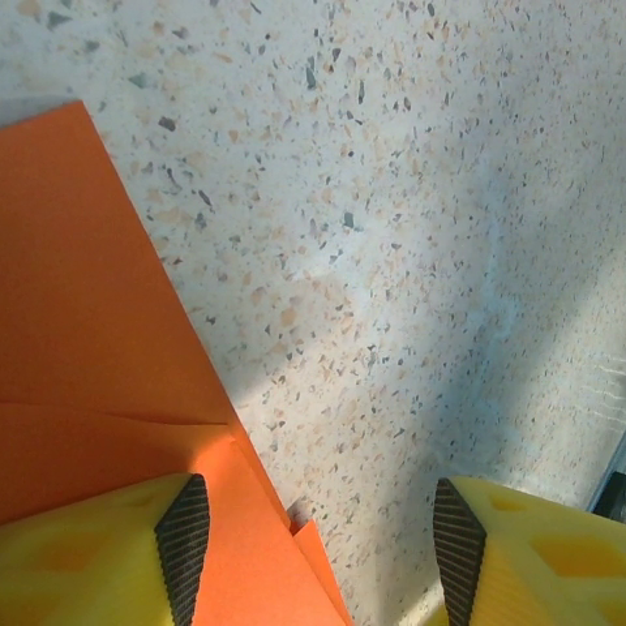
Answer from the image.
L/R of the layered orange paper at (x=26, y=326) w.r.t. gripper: Left.
